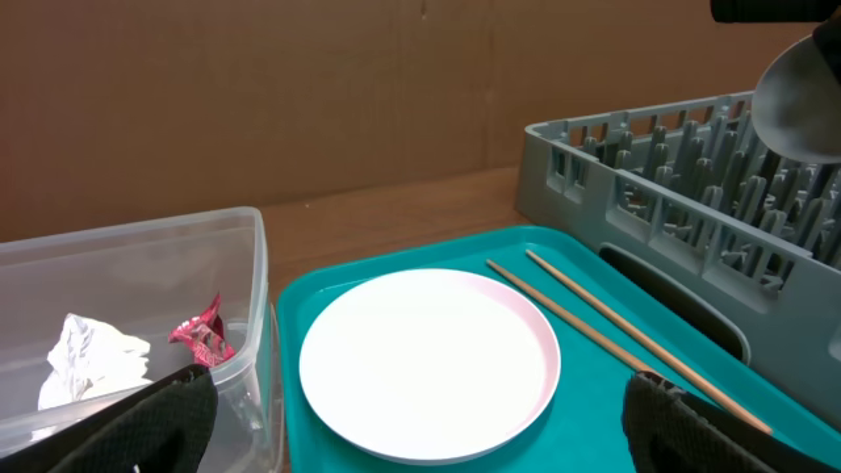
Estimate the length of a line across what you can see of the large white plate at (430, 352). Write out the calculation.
Real size ≈ 17.7 cm
Edges: (300, 367), (559, 367)
Apparent size = 559 - 300 = 259 px
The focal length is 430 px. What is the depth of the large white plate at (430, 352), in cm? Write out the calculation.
Distance from the camera = focal length × real size / apparent size = 430 × 17.7 / 259 = 29.4 cm
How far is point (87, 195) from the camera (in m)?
0.521
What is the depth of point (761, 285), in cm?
28.4
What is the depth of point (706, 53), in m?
0.696
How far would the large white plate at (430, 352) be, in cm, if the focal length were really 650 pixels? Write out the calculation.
Distance from the camera = focal length × real size / apparent size = 650 × 17.7 / 259 = 44.4 cm
